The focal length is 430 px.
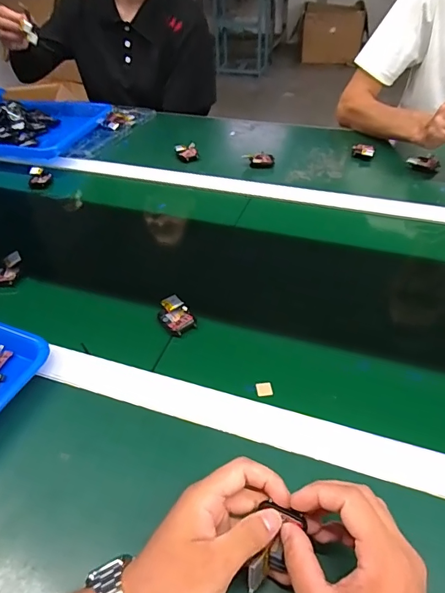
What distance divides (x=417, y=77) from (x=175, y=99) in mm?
558

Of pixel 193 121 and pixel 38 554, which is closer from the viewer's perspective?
pixel 38 554

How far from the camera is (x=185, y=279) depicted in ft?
4.631

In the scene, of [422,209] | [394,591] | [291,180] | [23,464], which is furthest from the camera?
[291,180]

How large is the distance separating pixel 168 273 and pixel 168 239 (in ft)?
0.385

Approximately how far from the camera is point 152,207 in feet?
4.220

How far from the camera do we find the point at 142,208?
1280 millimetres

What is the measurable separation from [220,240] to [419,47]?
729 millimetres

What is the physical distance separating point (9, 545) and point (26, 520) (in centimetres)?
2.0

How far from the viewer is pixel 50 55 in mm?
1096

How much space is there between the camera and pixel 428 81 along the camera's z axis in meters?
0.853

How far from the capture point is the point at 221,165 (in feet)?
2.645

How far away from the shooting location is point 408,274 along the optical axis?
43.87 inches

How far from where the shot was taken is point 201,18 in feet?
3.220

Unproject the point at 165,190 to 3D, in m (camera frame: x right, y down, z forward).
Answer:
(-0.169, -0.315, 1.267)

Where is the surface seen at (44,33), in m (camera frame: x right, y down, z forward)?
(-0.431, -0.636, 1.032)

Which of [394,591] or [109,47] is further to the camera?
[109,47]

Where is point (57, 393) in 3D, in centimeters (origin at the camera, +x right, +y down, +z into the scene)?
(-17.2, 10.1, 44.4)

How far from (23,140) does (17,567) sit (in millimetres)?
761

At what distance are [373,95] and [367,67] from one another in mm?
54

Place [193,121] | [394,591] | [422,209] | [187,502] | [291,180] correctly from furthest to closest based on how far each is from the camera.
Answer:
[193,121] > [291,180] > [422,209] > [187,502] > [394,591]

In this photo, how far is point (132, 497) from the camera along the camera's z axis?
1.212 feet

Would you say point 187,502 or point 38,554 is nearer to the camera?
point 187,502
